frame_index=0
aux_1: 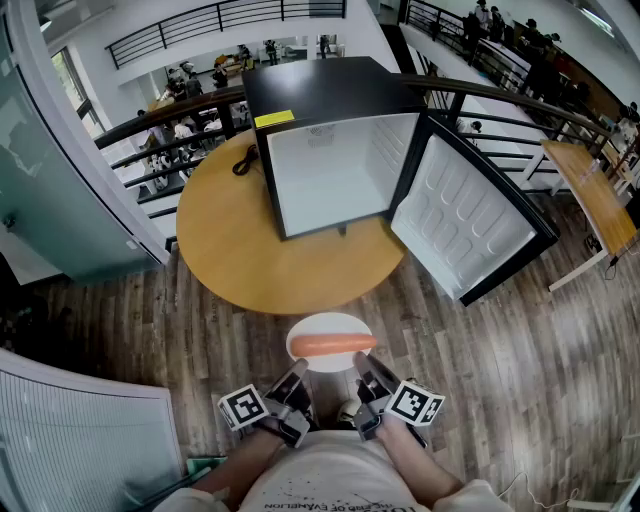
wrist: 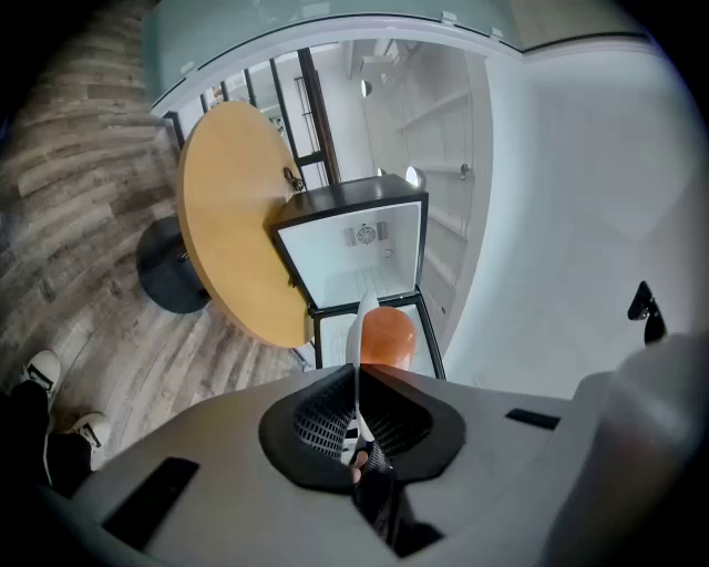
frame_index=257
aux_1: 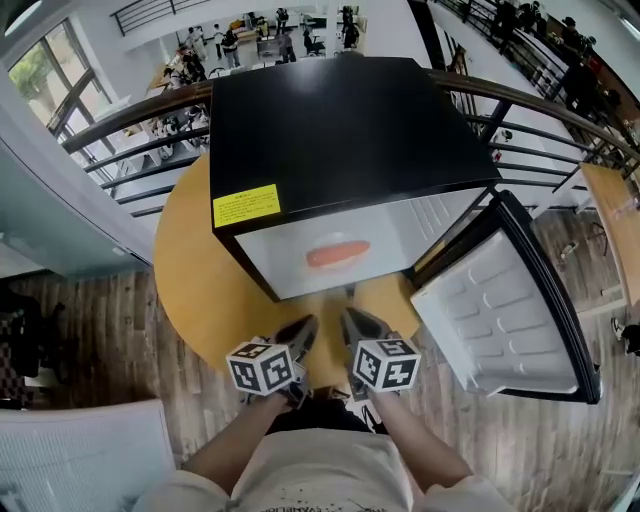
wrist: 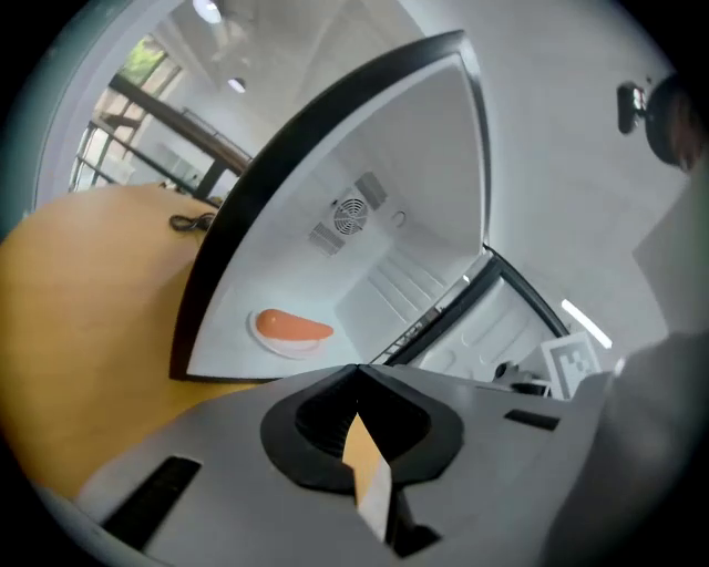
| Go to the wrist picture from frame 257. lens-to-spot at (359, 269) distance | 50.2 cm. |
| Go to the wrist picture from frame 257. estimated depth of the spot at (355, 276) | 51.0 cm. |
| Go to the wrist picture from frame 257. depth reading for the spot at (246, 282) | 32.9 cm. |
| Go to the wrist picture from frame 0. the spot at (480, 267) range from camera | 158.5 cm. |
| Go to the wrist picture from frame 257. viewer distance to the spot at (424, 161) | 23.8 cm. |
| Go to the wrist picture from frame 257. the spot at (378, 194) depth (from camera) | 37.2 cm. |
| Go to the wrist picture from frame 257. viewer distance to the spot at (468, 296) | 33.4 cm. |
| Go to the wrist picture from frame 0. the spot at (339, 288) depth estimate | 79.6 cm. |
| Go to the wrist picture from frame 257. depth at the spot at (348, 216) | 37.2 cm. |
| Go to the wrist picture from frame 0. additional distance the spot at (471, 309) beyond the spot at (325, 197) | 151.3 cm. |
